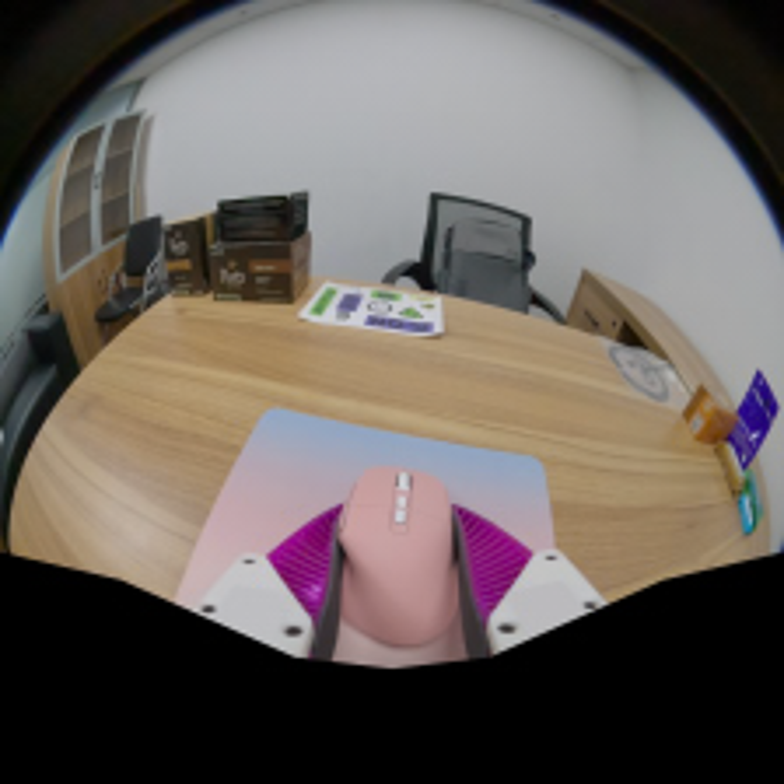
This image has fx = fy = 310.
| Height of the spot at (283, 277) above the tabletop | 0.045 m |
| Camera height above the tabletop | 0.208 m |
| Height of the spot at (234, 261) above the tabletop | 0.070 m |
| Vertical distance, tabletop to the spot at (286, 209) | 0.149 m |
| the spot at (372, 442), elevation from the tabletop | 0.000 m |
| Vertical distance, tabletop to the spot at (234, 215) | 0.144 m |
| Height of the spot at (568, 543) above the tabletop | 0.000 m |
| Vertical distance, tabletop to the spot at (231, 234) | 0.114 m |
